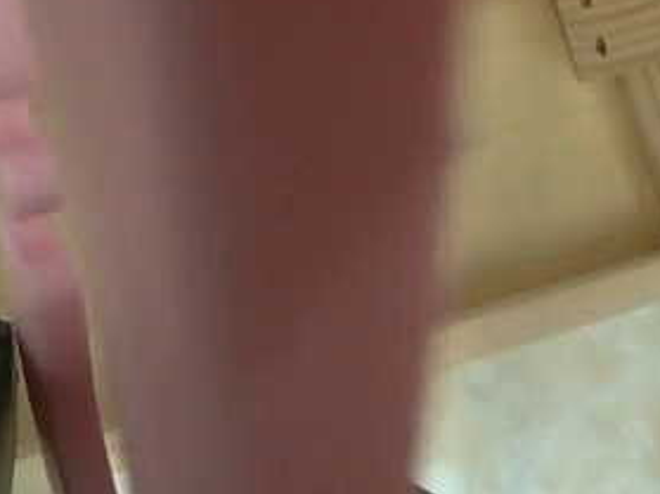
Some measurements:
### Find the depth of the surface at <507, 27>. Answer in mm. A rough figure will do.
482mm.

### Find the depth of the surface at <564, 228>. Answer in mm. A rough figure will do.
476mm.

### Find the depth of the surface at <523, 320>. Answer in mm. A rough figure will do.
417mm.

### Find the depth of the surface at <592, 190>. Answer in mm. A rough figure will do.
482mm.

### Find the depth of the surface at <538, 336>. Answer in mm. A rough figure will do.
420mm.

